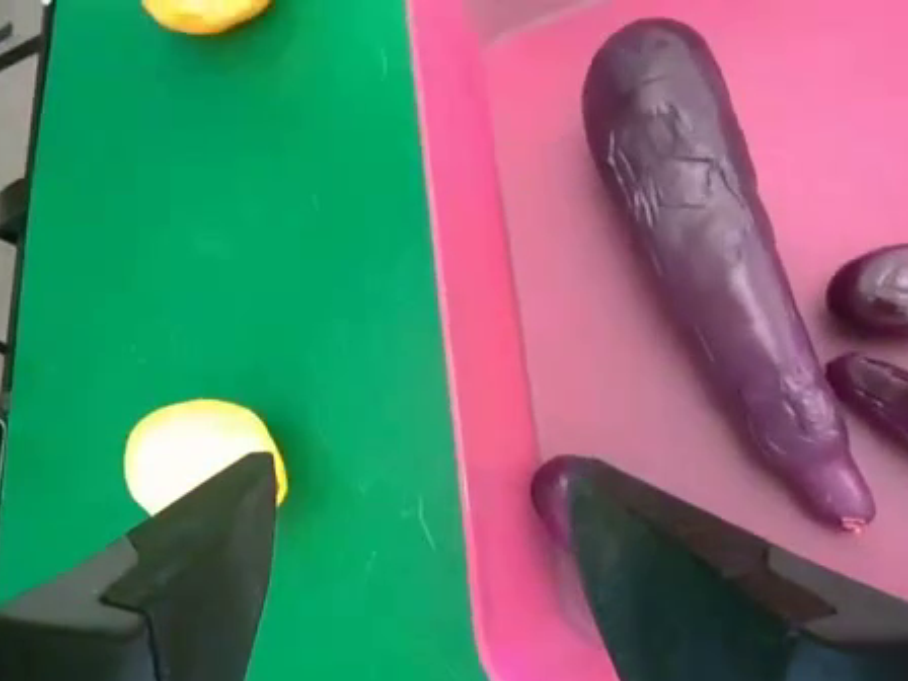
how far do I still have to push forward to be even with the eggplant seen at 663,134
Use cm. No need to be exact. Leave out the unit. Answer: 11
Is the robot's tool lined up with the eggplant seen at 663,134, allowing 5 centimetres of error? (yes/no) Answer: no
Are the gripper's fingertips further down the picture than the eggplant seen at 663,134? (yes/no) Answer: yes
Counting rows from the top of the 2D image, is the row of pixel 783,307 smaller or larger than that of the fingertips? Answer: smaller
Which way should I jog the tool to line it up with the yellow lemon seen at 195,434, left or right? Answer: left
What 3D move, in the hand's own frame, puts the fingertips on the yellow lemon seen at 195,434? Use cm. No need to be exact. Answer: left: 7, then down: 5, then forward: 11
